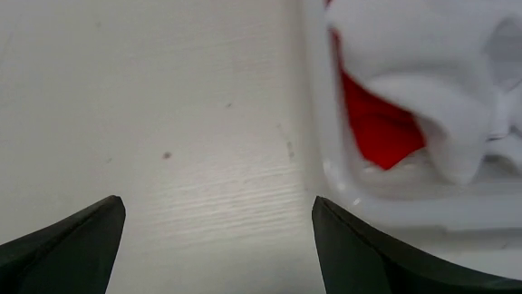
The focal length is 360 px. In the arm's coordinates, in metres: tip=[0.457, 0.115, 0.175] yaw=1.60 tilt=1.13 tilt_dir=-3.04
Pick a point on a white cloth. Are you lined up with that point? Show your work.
White cloth: at (424, 15)
Spot straight below the gripper: (252, 230)
Error right in the picture: about 0.112 m
Error up in the picture: about 0.117 m
Picture right, in the arm's axes = (cos(yaw), sin(yaw)) = (cos(1.60), sin(1.60)) = (-0.029, 1.000)
Picture up, in the arm's axes = (-sin(yaw), cos(yaw)) = (-1.000, -0.029)
Move = error right * picture right + error up * picture up = 0.112 * (-0.029, 1.000) + 0.117 * (-1.000, -0.029) = (-0.120, 0.109) m
New position = tip + move = (0.457, 0.115) + (-0.120, 0.109) = (0.337, 0.224) m
Length of the move = sqrt((-0.120)^2 + 0.109^2) = 0.162 m
Lined up (within 0.02 m)? 0.162 >= 0.02, so no
